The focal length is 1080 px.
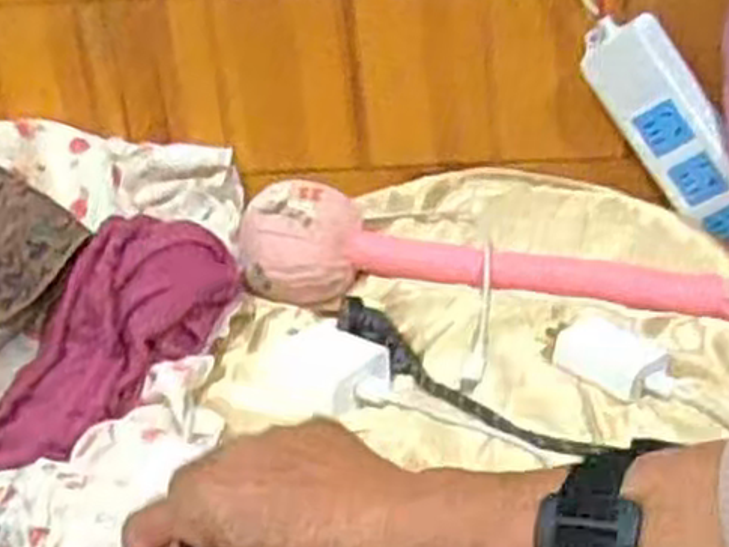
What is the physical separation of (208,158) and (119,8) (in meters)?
0.122

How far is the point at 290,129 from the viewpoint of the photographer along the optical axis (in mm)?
783

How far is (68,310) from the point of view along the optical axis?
658mm

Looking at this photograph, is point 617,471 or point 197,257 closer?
point 617,471

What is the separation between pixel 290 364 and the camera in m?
0.625

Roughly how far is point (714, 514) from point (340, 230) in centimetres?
39.0

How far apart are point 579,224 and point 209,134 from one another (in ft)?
0.898

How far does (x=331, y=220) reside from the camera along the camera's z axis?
69.6 centimetres

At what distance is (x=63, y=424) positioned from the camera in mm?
596

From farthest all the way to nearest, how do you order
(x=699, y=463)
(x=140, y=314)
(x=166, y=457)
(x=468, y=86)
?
(x=468, y=86)
(x=140, y=314)
(x=166, y=457)
(x=699, y=463)

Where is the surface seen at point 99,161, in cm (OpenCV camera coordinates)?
(-18.2, -7.8, 78.7)

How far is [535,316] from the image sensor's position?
64.1 cm

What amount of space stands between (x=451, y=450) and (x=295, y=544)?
0.501 feet

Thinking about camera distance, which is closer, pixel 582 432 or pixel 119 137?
pixel 582 432

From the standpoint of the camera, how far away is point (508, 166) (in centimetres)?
76.0

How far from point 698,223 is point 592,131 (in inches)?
3.84

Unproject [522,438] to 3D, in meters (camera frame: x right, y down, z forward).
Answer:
(0.082, 0.085, 0.556)

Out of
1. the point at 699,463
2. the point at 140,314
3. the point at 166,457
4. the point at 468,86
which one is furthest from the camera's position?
the point at 468,86

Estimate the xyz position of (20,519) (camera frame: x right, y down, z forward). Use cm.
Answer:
(-16.3, 11.8, 54.6)

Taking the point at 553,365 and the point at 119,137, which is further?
the point at 119,137

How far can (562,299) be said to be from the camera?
64.8 centimetres

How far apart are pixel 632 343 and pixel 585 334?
0.027 metres

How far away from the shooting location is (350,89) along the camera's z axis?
0.759 meters
